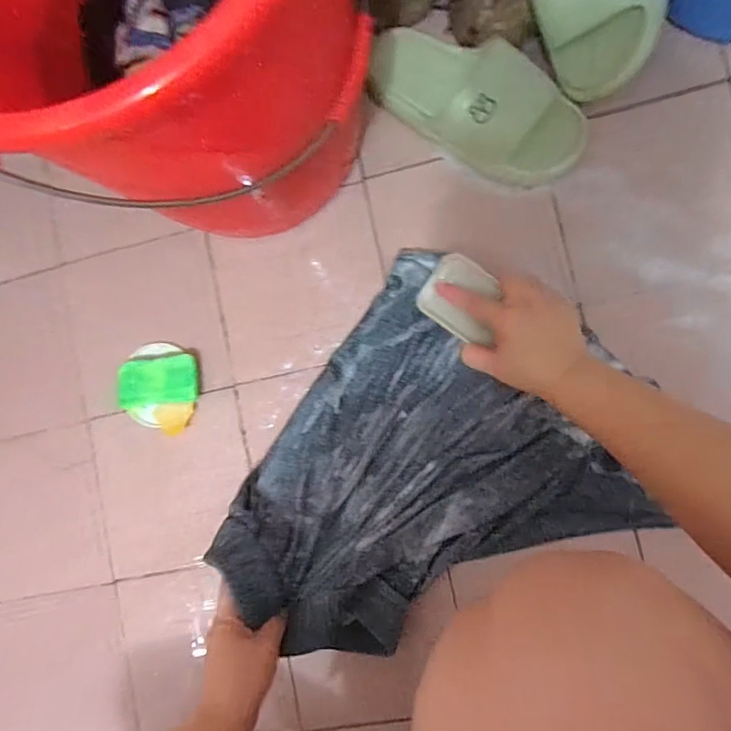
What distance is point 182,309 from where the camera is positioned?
1.938 ft

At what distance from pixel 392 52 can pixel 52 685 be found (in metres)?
0.85

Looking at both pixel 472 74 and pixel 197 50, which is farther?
pixel 472 74

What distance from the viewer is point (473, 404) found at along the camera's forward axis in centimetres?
51.3

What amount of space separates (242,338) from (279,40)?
31.8 cm

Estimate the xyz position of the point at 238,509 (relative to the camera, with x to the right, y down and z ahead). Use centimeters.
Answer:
(-13.3, 15.1, 50.0)

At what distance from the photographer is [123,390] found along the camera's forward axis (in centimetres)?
57.0

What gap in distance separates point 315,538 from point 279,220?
34.3cm

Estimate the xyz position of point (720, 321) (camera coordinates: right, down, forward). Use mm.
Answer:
(372, -46, 493)

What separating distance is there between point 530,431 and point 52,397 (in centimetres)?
58.4

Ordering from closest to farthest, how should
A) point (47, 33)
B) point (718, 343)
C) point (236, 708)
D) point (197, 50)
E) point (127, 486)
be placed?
point (197, 50) < point (236, 708) < point (47, 33) < point (718, 343) < point (127, 486)

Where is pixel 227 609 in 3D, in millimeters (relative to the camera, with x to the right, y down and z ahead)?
(-124, 220, 429)

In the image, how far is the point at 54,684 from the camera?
0.58 metres

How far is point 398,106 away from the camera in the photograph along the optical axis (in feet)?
1.74

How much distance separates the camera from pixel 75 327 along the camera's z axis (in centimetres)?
61.1

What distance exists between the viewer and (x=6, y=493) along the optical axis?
61.3 centimetres

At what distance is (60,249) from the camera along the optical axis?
0.61 meters

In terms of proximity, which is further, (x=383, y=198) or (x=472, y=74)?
(x=383, y=198)

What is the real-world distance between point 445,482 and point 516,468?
7.6cm

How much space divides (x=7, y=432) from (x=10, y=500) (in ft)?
0.28

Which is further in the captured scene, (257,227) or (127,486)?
(127,486)

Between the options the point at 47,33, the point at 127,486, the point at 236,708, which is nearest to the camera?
the point at 236,708

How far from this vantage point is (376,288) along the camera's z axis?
1.801 ft
